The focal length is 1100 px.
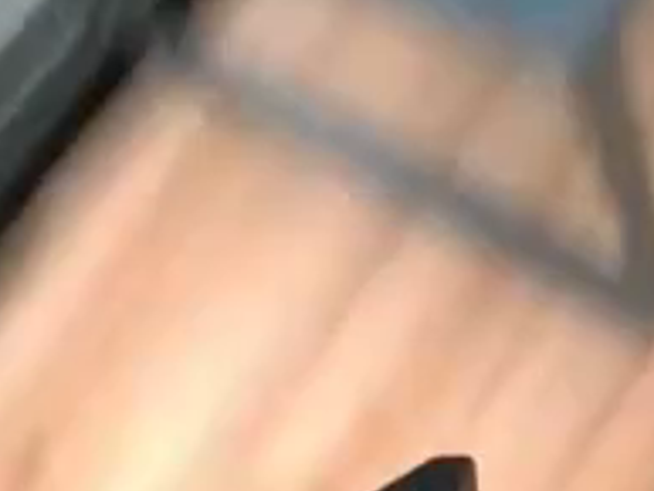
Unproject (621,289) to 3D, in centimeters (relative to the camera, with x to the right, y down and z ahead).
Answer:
(8.8, 1.3, 32.3)

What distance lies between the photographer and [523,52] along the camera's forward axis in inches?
7.57

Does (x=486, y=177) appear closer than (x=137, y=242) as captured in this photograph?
Yes

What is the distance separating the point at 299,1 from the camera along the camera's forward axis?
1.384ft

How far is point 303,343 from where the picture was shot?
1.183ft

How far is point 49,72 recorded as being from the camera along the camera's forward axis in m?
0.424

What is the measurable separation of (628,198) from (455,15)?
6.3cm

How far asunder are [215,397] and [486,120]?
4.92 inches

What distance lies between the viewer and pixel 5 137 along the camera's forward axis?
1.388 ft

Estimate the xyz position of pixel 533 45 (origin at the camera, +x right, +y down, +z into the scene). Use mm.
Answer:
(36, -35, 190)

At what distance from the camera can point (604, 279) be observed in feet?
1.074

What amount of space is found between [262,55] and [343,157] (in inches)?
2.26

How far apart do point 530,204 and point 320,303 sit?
0.074 m

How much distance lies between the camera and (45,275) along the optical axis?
410 millimetres

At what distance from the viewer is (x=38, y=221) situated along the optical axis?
0.422m

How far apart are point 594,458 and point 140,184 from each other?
19.1 cm

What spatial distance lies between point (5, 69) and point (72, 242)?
0.078m

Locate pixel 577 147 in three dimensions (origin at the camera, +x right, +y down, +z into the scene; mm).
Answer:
(81, -32, 351)

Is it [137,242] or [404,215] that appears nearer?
[404,215]

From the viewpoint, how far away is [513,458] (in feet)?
1.037
